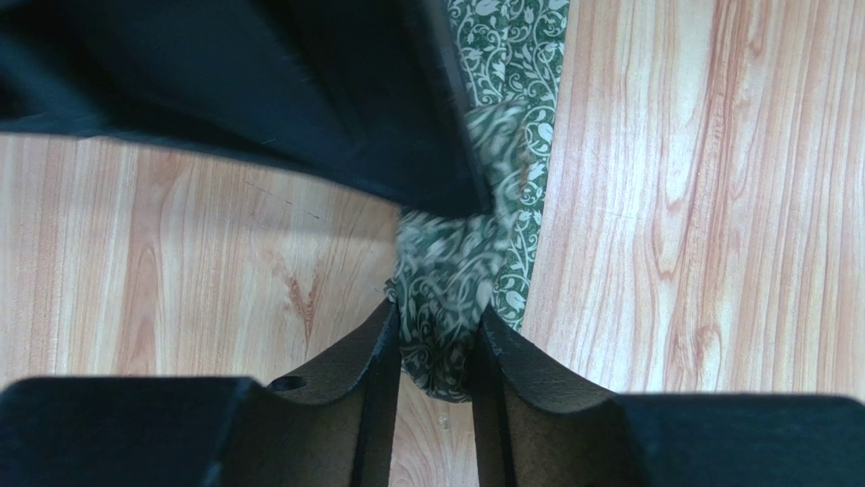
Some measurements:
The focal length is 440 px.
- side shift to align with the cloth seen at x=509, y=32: right 1.0 inches
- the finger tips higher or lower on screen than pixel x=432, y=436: higher
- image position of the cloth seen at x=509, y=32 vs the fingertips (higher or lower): higher
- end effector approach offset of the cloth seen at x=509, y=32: 3.0 inches
